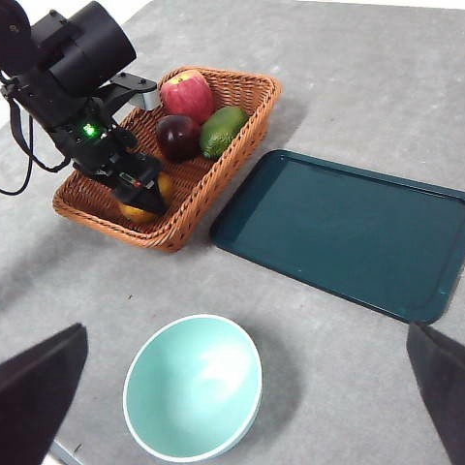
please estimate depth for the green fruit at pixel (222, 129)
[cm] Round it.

54 centimetres

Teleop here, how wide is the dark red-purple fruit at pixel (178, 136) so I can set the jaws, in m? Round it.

0.05 metres

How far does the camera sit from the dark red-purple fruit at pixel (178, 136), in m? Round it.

0.55 metres

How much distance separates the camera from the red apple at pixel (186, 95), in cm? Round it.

58 centimetres

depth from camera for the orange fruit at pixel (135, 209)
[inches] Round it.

20 inches

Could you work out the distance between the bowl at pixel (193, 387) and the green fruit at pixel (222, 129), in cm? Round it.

30 centimetres

